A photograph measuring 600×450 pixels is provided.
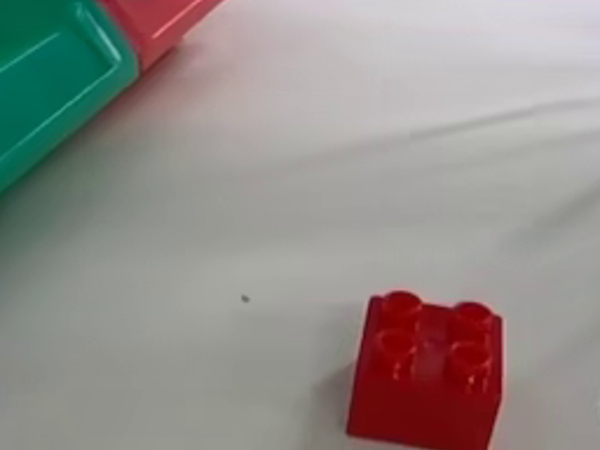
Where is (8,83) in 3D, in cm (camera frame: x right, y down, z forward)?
(-8.0, -3.9, 25.3)

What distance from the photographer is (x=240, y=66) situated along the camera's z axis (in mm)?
380

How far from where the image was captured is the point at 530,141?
0.330 metres

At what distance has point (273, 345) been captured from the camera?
8.82 inches

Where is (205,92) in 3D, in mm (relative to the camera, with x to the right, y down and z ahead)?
(-36, -49, 355)

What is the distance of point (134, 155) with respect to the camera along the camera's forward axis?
0.307 m

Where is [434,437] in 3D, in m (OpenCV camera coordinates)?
(0.028, 0.045, 0.194)

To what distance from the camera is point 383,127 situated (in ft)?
1.098

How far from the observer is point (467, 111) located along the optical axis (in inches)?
13.84

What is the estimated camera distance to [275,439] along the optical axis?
0.643 ft

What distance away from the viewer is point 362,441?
197 millimetres

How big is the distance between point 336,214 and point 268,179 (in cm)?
3.0

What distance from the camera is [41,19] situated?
0.970 ft
